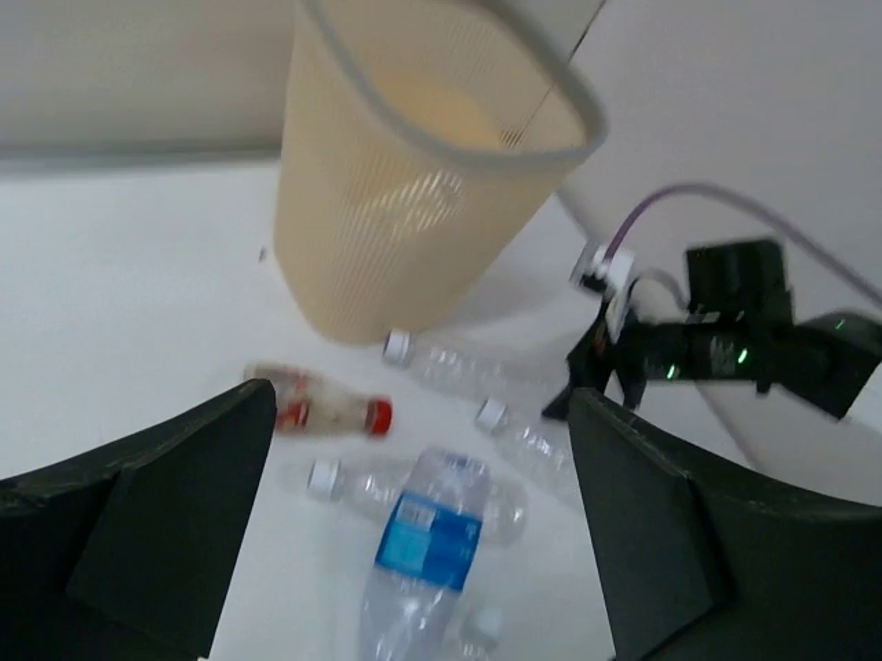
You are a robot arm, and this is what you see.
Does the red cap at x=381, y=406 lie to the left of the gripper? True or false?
True

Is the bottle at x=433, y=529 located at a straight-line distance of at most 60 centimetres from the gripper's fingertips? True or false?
True

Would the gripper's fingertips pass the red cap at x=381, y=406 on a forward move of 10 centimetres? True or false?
False

